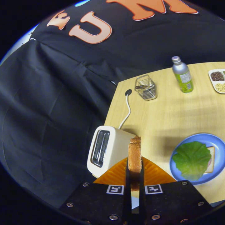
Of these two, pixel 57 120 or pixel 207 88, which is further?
pixel 57 120

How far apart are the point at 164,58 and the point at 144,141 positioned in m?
0.602

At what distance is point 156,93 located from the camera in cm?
46.4

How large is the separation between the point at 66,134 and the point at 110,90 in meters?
0.658

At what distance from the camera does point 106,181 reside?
0.257 ft

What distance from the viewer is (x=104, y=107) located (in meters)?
1.078

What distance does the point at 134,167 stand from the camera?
99mm

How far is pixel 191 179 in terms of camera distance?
7.08 inches

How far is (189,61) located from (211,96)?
1.125 ft

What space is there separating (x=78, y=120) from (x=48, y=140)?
1.142ft

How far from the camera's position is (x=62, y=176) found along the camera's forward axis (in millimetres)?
626

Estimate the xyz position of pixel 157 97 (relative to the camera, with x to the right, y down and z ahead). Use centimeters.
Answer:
(21.8, -8.8, 46.3)

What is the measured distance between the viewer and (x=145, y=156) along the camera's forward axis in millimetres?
365

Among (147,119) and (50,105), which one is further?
(50,105)

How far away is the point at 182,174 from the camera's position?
0.213 metres

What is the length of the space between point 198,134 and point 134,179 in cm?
27.8

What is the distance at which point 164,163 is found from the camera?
294 millimetres

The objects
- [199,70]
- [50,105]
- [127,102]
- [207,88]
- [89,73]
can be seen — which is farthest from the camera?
[89,73]

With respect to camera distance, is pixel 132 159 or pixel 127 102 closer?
pixel 132 159

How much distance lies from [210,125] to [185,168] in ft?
0.630

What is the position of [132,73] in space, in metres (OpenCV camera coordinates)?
(0.166, -0.420, 0.868)

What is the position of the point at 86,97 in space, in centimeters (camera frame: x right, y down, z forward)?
(-27.0, -16.8, 101.8)

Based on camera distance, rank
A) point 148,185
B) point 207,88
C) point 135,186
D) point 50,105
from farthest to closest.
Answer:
point 50,105 > point 207,88 > point 135,186 > point 148,185
